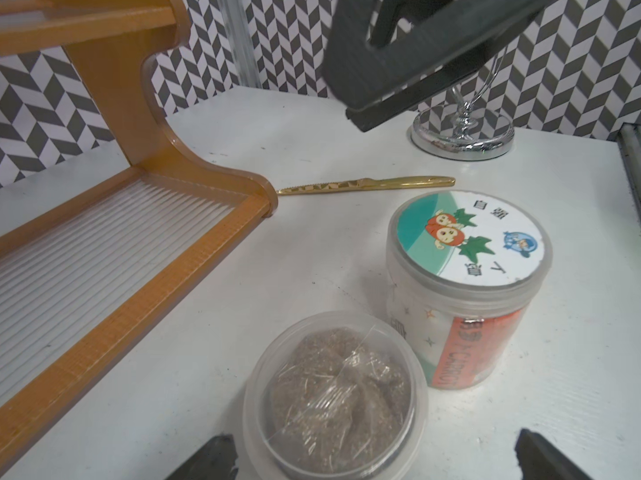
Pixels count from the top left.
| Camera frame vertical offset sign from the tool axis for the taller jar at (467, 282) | up |
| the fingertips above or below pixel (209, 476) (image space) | above |
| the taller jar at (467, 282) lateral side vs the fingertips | right |
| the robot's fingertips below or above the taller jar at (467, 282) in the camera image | below |
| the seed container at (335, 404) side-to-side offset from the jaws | 8mm left |
